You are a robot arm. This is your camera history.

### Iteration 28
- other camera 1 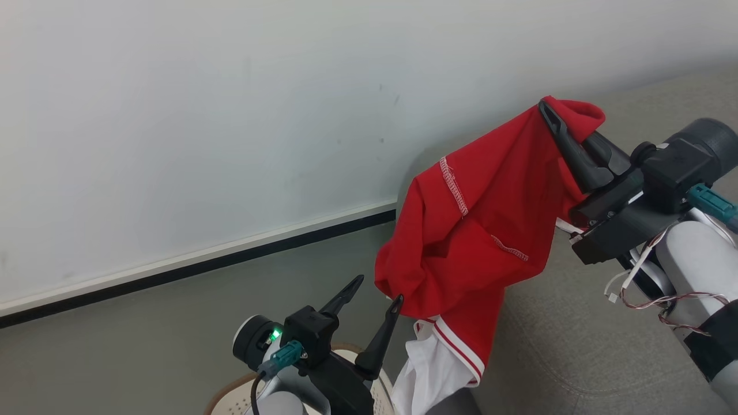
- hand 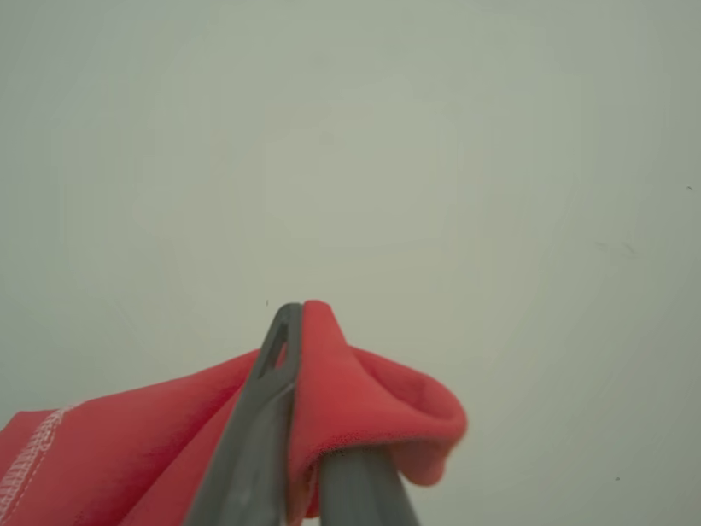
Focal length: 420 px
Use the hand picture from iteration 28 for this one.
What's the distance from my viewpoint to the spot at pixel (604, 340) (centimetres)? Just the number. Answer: 57.5
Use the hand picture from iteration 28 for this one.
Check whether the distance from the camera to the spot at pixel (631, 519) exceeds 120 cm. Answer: No

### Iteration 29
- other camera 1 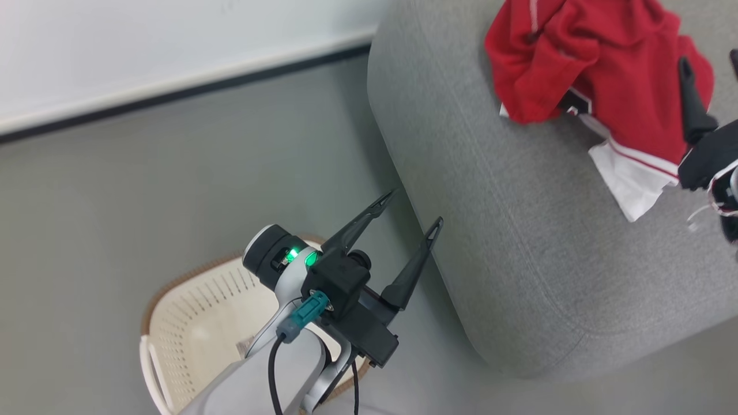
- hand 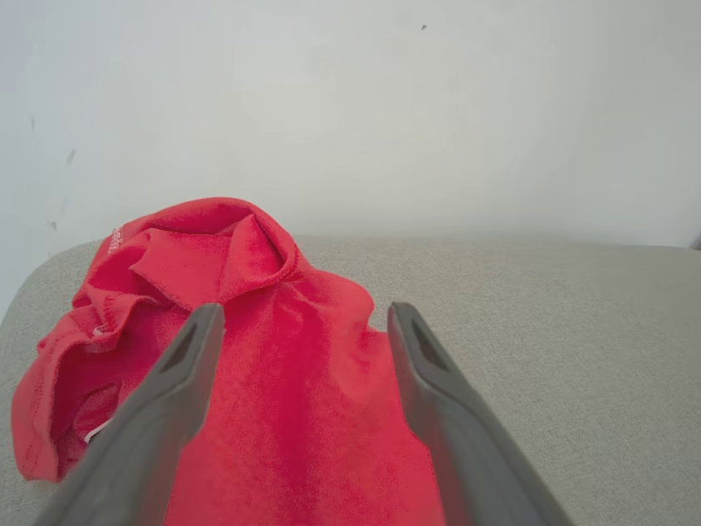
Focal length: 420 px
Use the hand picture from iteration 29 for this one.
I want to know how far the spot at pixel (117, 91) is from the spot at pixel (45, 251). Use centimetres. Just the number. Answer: 22.7
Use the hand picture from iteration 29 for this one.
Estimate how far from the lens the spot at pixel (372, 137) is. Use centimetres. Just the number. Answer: 52.3
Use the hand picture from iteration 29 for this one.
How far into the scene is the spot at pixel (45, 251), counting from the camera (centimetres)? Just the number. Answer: 49.3
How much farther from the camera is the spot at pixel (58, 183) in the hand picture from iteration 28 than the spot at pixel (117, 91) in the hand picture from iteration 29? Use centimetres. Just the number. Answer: 23.2
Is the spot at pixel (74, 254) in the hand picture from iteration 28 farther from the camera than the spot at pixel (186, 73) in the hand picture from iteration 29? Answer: Yes
